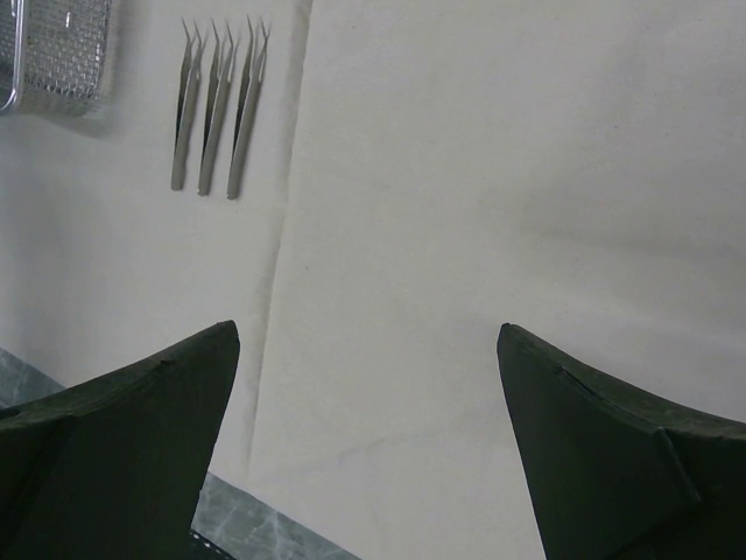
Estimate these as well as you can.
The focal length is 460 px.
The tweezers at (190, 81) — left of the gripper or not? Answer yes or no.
yes
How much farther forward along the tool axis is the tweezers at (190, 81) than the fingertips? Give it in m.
0.240 metres
